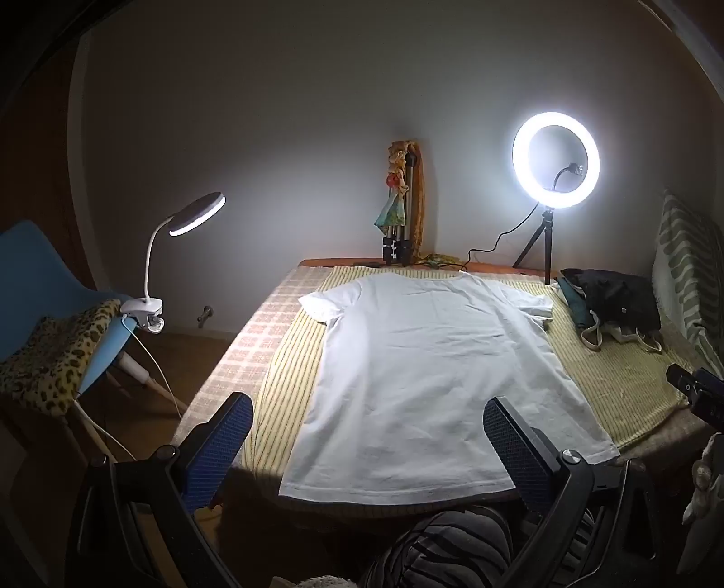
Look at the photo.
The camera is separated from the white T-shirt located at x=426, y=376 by 39.1 cm.
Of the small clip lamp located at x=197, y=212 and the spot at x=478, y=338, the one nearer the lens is the small clip lamp located at x=197, y=212.
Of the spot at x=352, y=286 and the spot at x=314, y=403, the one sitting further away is the spot at x=352, y=286.
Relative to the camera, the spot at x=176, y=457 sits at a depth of 6.1 cm.
